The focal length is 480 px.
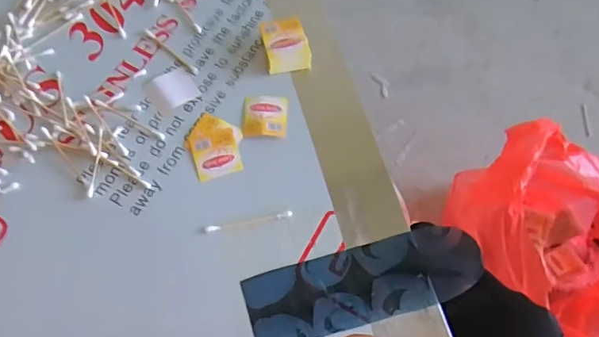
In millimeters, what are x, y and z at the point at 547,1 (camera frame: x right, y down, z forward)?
(559, -376, 1096)

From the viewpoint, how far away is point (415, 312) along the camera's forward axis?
0.381m

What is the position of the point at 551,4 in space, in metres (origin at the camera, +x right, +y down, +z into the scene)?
(0.565, -0.369, 1.092)

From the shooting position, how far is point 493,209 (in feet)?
2.128

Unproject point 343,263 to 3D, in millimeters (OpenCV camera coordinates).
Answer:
(36, 78, 395)

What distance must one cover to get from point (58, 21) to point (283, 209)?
0.300m

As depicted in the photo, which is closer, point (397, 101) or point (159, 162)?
point (159, 162)

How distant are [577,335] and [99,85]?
65.2 cm

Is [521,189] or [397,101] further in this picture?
[397,101]

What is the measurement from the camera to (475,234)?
687 mm

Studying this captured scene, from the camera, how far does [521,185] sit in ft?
2.031

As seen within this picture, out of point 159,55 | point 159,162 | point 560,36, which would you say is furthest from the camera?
point 560,36

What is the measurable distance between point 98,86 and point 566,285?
776mm

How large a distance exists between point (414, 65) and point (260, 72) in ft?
2.107

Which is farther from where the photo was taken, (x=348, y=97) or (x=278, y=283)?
(x=348, y=97)

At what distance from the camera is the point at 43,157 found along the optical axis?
423 mm

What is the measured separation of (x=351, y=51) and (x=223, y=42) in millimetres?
573

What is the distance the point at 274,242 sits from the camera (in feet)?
1.310

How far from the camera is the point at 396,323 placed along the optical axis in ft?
1.236

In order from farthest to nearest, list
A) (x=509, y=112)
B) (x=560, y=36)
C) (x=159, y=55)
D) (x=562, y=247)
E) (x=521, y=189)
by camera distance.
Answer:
(x=560, y=36)
(x=509, y=112)
(x=562, y=247)
(x=521, y=189)
(x=159, y=55)

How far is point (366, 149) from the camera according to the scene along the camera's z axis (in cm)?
44.7

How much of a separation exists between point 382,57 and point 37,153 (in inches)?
29.96

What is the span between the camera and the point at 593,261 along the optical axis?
0.794 metres
